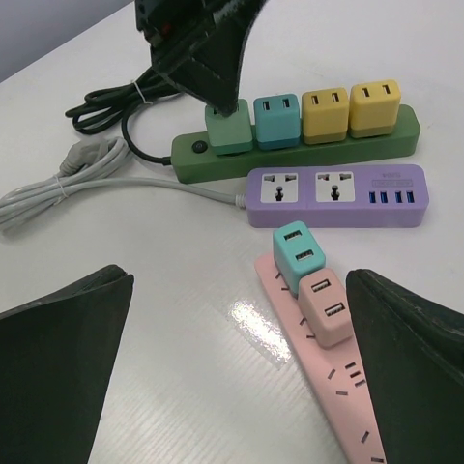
Measured against the claw, the pink strip seen at 343,407 lies right.
The lateral offset of the teal plug seen at 297,253 from the gripper fingertips is 1.5 inches right.
To line up with the pink plug seen at 326,305, the gripper must shift right.
